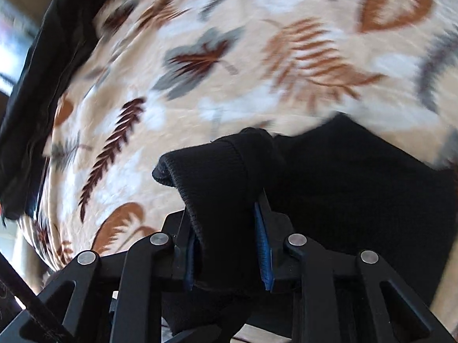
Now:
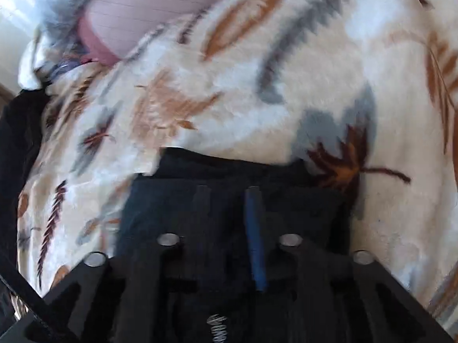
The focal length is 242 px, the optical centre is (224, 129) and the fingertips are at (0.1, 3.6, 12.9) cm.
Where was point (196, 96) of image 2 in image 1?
[357, 66]
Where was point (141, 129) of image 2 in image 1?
[281, 72]
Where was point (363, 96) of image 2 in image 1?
out of view
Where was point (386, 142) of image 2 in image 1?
out of view
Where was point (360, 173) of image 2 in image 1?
out of view
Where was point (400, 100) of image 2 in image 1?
out of view
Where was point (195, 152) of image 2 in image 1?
[361, 125]
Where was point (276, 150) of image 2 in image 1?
[428, 152]
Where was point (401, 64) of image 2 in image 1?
out of view
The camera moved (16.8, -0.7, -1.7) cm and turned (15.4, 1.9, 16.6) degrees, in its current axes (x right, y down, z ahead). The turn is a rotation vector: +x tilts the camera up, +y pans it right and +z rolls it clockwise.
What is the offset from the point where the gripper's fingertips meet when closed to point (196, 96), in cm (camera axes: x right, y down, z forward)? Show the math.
Match in image 1: (357, 66)
Lens distortion: too large to triangulate
Depth ≈ 29.6 cm
Right of the camera ≈ -3.4 cm
Down from the camera ≈ -4.2 cm
From the fingertips = (right, down, depth) − fingertips = (-3.4, -4.2, 29.6) − (0.1, 3.6, 12.9) = (-3.5, -7.8, 16.7) cm
Between the fingers? no
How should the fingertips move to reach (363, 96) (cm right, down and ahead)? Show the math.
Match in image 1: out of view, so can't triangulate
Depth ≈ 17.1 cm
Right of the camera ≈ 11.2 cm
Down from the camera ≈ -2.7 cm
From the fingertips = (right, down, depth) − fingertips = (11.2, -2.7, 17.1) − (0.1, 3.6, 12.9) = (11.1, -6.3, 4.2) cm
Between the fingers? no
